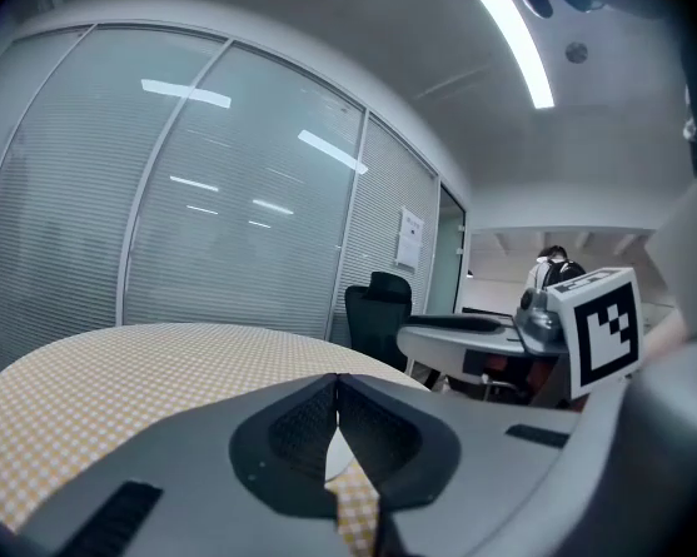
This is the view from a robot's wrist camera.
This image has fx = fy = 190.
**Question:** Which of the point at (453, 367) or the point at (185, 301) is the shorter distance from the camera?
**Answer:** The point at (453, 367) is closer.

**Question:** Is the point at (245, 323) in excess of 45 centimetres from the lens?
**Answer:** yes

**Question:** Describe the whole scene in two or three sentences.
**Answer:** A gripper with dark fingertips is positioned over a table covered in a yellow-and-white checkered cloth, inside an office-like room. Behind the table are glass partitions with blinds, a sheet of paper posted on the wall and a dark chair. To the right, another device carries a black-and-white square marker, and a person is visible in the background.

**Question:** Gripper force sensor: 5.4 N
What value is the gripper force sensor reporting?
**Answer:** The gripper force sensor is reporting 5.4 N.

**Question:** How far apart are the point at (472, 250) and the chair seen at (378, 309) in real space, point to point?
**Answer:** Best guess: 258.8 centimetres.

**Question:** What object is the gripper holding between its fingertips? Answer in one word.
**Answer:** Nothing

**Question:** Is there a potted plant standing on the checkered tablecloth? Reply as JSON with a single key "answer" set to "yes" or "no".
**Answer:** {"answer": "no"}

**Question:** I'm wondering how far the point at (423, 197) is from the point at (314, 332).
**Answer:** Somewhere around 154.0 centimetres.

